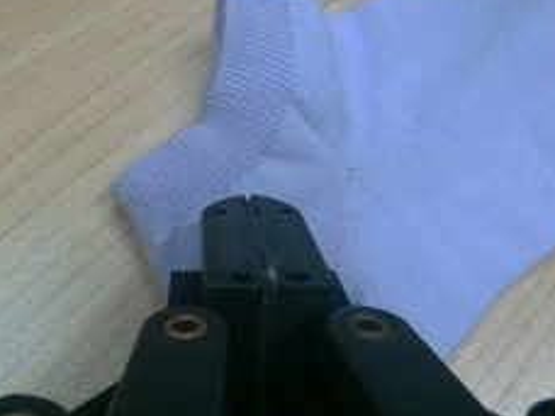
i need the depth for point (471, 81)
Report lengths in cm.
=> It's about 12.9 cm away.
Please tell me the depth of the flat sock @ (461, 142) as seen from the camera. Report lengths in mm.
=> Approximately 118 mm.
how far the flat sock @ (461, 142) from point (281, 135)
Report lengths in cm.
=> Approximately 3.9 cm.
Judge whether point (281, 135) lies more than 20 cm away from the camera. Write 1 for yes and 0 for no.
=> 0
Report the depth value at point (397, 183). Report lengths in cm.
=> Estimated at 11.0 cm.
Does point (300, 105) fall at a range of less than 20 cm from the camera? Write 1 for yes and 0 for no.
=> 1
